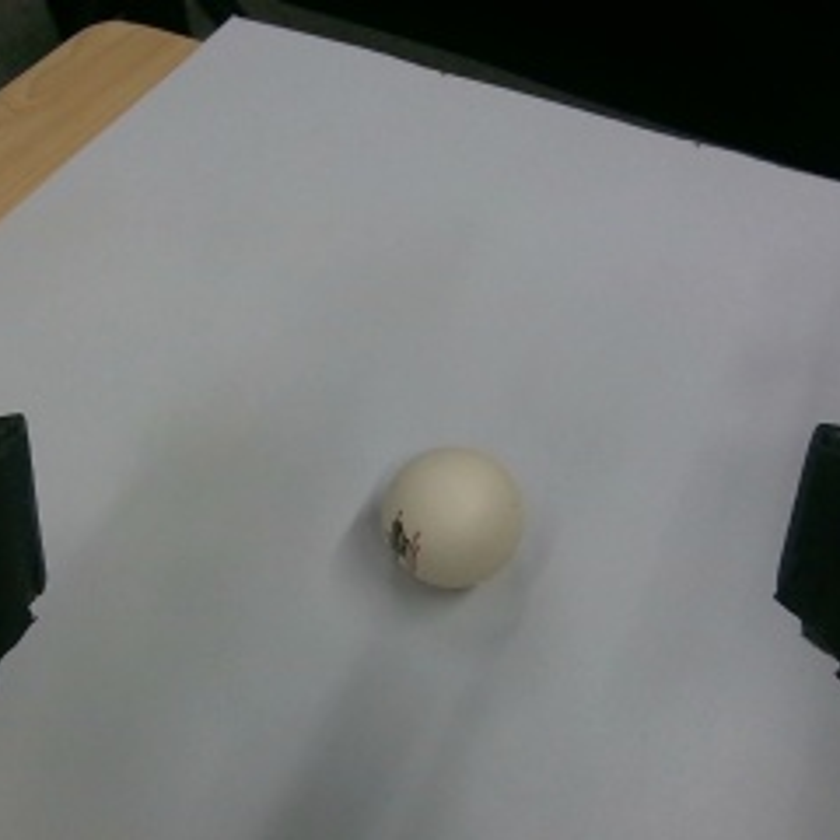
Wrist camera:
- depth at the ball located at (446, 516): 20 centimeters
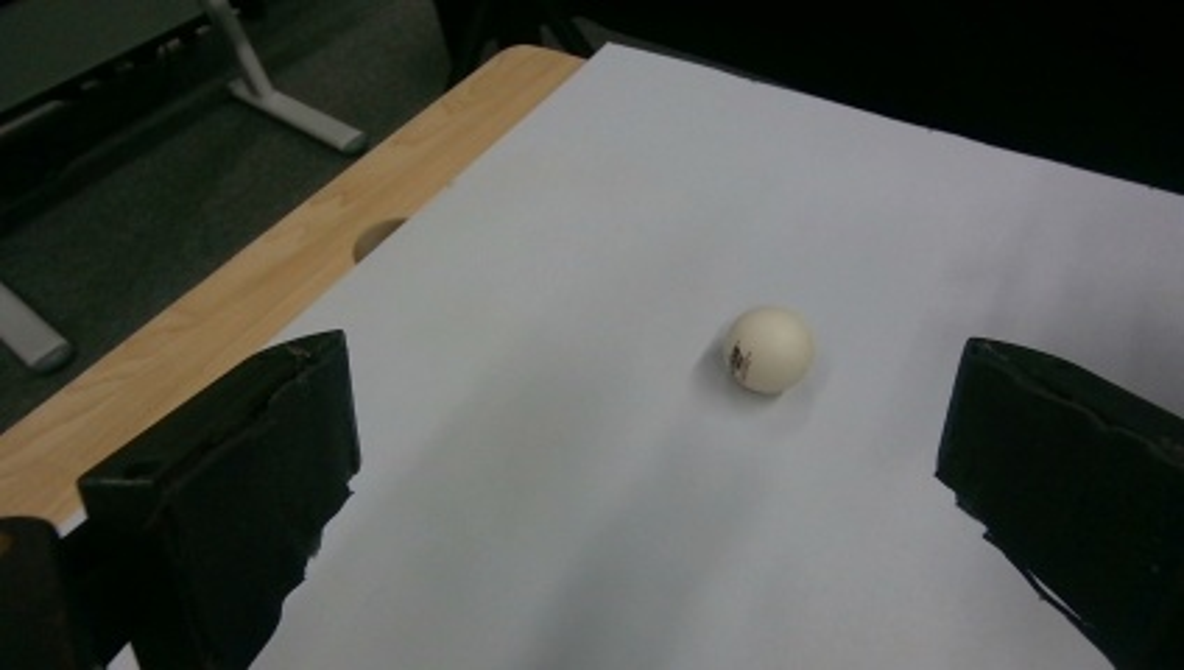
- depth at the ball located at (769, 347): 26 centimeters
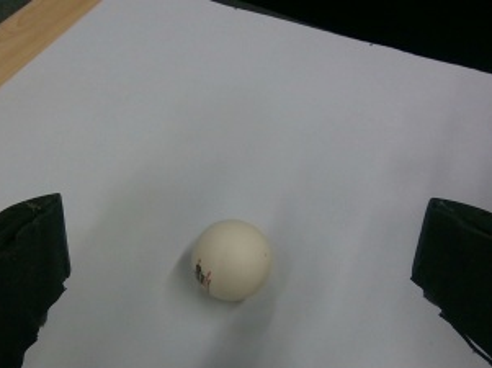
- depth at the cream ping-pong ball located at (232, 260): 16 centimeters
